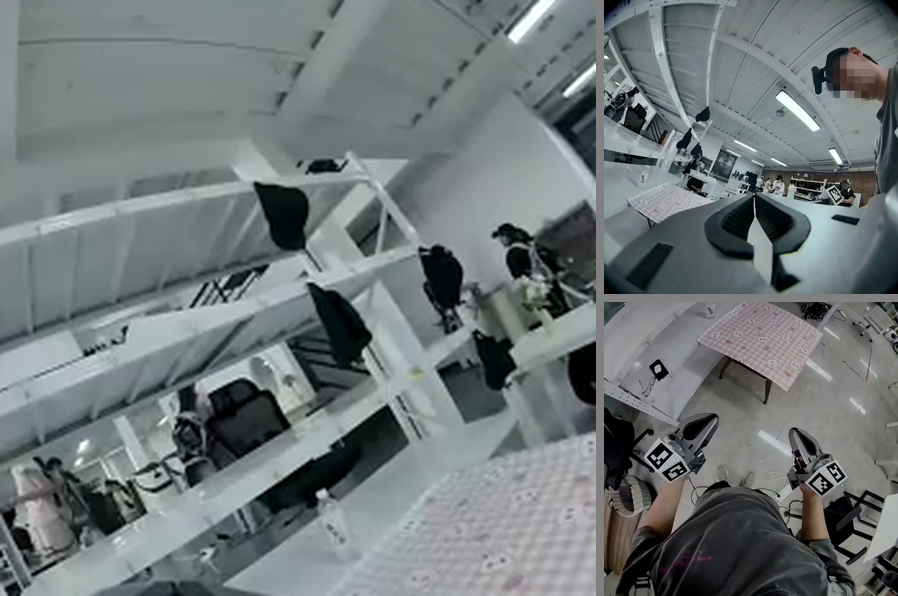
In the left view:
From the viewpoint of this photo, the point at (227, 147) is 7.7 feet away.
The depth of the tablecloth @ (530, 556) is 2.0 feet.
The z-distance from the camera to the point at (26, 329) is 4.0 feet.
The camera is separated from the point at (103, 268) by 4.1 feet.
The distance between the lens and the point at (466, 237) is 16.3 feet.
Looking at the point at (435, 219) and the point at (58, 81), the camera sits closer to the point at (58, 81).
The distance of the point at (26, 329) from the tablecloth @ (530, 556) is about 5.3 feet.
